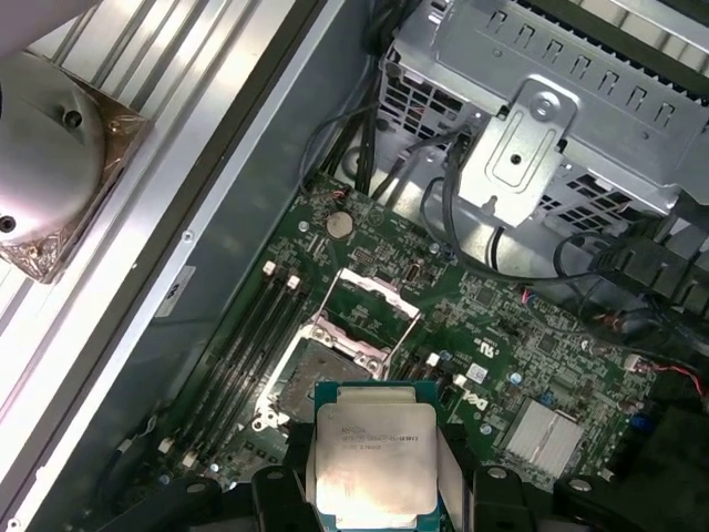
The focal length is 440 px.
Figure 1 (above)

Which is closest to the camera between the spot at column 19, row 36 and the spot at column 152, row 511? The spot at column 152, row 511.
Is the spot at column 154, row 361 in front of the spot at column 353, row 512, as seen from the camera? No.
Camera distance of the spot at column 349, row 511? Approximately 14.6 cm.
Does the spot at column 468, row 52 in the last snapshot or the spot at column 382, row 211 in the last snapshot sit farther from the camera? The spot at column 382, row 211 in the last snapshot.
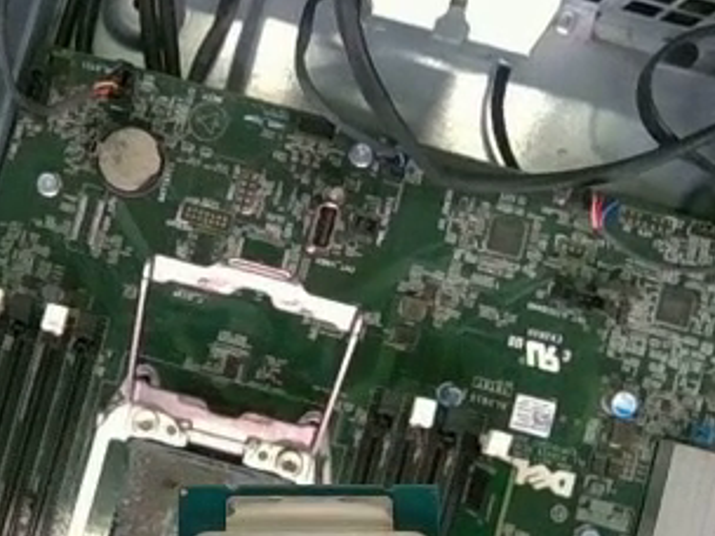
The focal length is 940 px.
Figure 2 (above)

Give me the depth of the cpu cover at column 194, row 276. Approximately 29.4 cm.
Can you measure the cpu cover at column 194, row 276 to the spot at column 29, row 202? Approximately 5.8 cm.
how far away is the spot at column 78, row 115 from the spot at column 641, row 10 Approximately 18.7 cm.
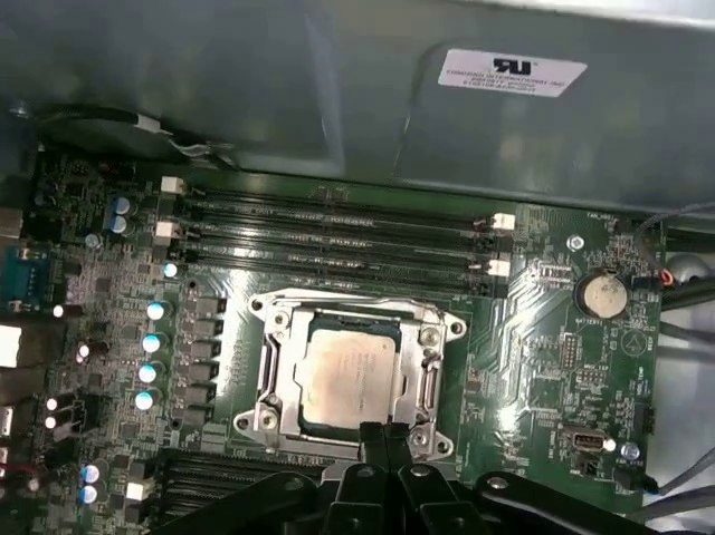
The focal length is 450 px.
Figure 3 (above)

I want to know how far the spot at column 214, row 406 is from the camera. Approximately 20.7 cm.
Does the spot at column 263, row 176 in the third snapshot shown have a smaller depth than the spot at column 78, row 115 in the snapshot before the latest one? Yes.
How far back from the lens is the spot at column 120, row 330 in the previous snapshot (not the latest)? Approximately 29.1 cm.
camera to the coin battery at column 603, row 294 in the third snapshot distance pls Approximately 20.3 cm.
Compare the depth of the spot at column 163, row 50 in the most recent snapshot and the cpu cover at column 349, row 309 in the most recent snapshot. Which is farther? The cpu cover at column 349, row 309 in the most recent snapshot.
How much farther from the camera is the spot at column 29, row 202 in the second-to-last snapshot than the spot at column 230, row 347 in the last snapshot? 8.3 cm.
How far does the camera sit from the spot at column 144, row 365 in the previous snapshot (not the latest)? Approximately 29.1 cm.
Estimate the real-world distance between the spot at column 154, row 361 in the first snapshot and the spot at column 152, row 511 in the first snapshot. Approximately 17.4 cm.
